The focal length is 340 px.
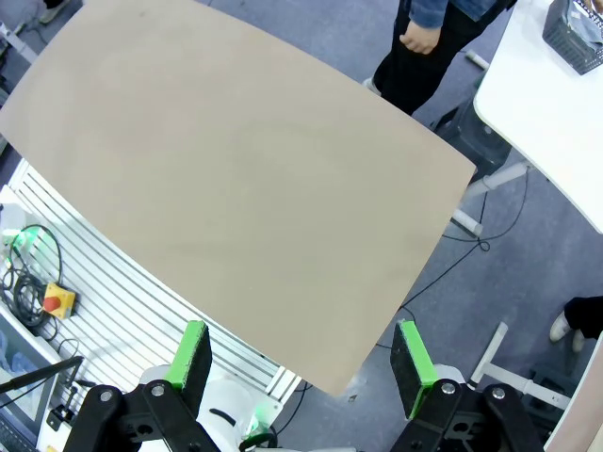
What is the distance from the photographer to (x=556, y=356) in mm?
1570

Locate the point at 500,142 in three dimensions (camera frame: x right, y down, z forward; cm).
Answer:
(84.3, -38.2, 125.2)

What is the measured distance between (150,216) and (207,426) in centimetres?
43.4

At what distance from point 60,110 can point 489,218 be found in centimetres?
190.1

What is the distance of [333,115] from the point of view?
0.709 m

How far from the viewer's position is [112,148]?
67.5 centimetres

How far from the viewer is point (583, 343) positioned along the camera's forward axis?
5.018 ft

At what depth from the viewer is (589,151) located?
0.759 m

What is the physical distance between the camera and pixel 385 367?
154.1 centimetres

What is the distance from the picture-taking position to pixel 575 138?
2.491 ft

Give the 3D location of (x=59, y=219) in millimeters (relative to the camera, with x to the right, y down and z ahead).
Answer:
(-678, -34, 784)

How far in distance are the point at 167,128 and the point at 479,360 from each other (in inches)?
69.09

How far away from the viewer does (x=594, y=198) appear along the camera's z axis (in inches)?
29.21

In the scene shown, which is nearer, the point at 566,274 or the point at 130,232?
the point at 130,232

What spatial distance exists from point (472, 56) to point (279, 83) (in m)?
1.661

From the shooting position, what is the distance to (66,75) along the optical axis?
2.267ft

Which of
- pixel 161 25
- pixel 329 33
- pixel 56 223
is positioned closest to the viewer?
pixel 161 25

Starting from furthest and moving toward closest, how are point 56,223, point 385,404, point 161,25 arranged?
point 385,404
point 56,223
point 161,25

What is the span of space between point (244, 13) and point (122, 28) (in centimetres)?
123.1

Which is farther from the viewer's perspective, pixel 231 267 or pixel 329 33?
pixel 329 33

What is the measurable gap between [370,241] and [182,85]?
1.791 feet

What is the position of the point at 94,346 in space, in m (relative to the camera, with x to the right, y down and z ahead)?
(-0.553, 0.302, 0.754)

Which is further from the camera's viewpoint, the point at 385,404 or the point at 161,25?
the point at 385,404
